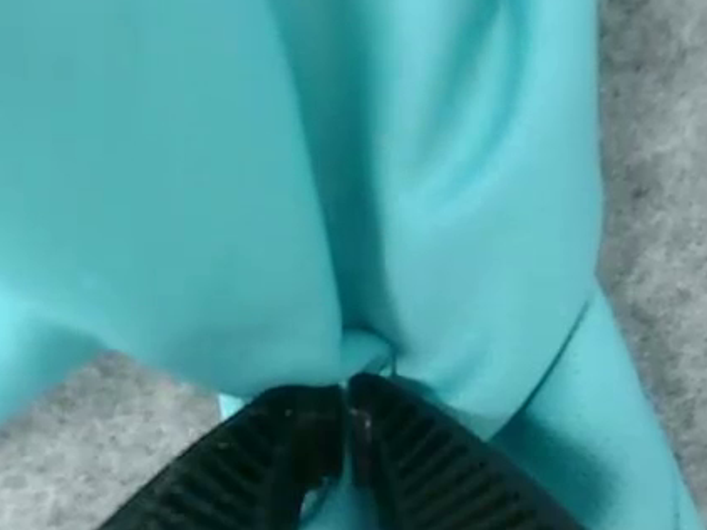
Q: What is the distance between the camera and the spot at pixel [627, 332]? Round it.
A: 12 centimeters
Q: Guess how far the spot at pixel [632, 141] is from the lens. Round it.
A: 11 centimeters
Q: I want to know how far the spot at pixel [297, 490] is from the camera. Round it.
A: 10 centimeters
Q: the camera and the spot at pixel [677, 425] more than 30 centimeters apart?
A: no
